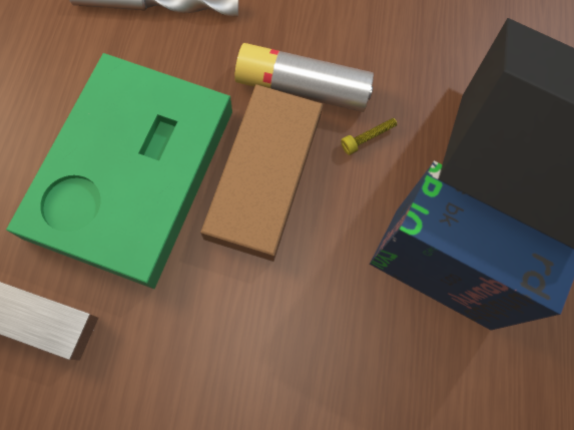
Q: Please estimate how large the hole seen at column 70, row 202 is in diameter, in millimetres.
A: 28 millimeters
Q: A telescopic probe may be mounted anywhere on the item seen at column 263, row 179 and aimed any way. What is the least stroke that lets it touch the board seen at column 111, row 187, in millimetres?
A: 9 millimeters
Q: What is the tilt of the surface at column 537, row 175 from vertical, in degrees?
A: 41°
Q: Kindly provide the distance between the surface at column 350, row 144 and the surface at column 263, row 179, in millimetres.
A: 49 millimeters
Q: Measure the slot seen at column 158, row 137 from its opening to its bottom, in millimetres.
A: 8 millimeters
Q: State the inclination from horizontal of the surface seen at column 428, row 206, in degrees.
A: 0°
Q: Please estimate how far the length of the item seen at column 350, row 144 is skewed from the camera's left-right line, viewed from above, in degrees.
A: 29°
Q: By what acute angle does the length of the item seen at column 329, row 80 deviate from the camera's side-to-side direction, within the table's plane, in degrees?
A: 14°
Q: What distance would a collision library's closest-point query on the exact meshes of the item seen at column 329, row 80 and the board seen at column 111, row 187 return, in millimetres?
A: 13 millimeters
